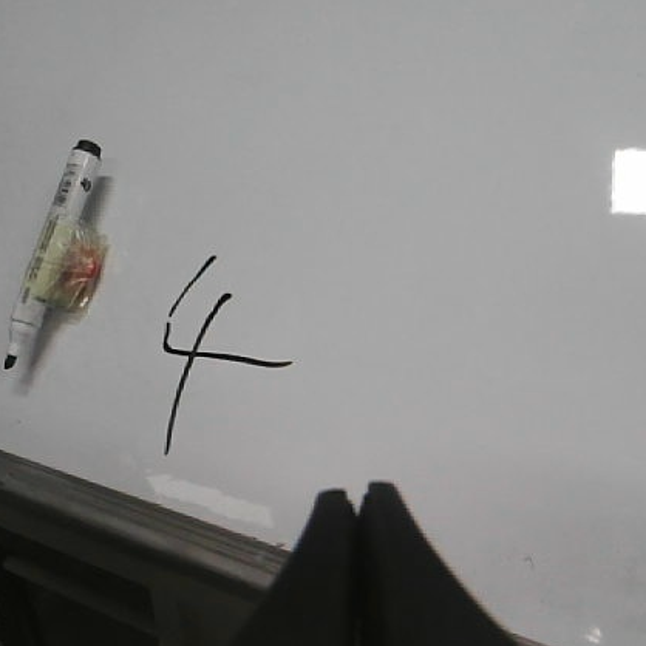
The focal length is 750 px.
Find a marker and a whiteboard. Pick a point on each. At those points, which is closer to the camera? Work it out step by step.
Marker: pixel (71, 193), depth ≈ 42.0 cm
Whiteboard: pixel (597, 394), depth ≈ 29.6 cm
Comparison: 29.6 < 42.0
Closer to the camera: whiteboard
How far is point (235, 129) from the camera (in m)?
0.415
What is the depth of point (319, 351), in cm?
35.3
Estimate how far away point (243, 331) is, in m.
0.374
